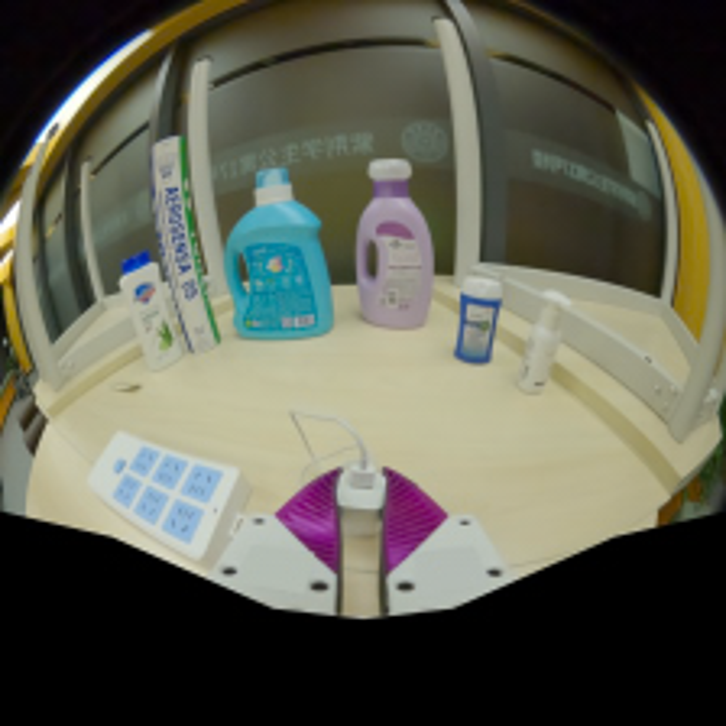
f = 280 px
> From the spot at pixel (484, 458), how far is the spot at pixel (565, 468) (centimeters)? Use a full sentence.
A straight line from the spot at pixel (484, 458) to the spot at pixel (565, 468) would be 9.2 cm long.
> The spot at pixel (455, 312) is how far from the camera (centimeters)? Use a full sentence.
The spot at pixel (455, 312) is at a depth of 52.1 cm.
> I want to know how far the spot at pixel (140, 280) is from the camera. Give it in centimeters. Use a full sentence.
The depth of the spot at pixel (140, 280) is 33.2 cm.
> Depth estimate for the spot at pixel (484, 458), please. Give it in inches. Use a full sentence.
The spot at pixel (484, 458) lies at roughly 9.6 in from the camera.
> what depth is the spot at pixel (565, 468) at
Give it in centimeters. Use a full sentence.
From where the picture was taken, the spot at pixel (565, 468) is about 21.3 cm away.
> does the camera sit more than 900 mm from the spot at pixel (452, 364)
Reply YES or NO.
NO
